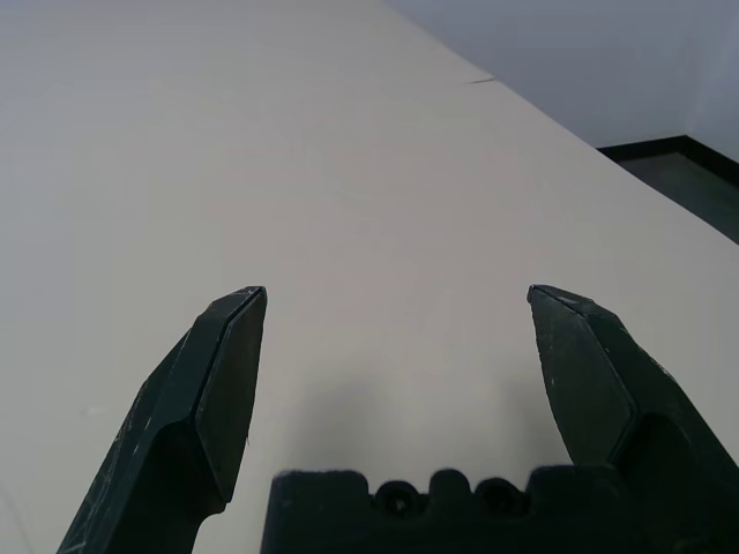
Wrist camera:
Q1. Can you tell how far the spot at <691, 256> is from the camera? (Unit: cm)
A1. 22.8 centimetres

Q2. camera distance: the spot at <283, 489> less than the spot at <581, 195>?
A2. yes

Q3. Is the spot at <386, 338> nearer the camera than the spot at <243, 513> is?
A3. no

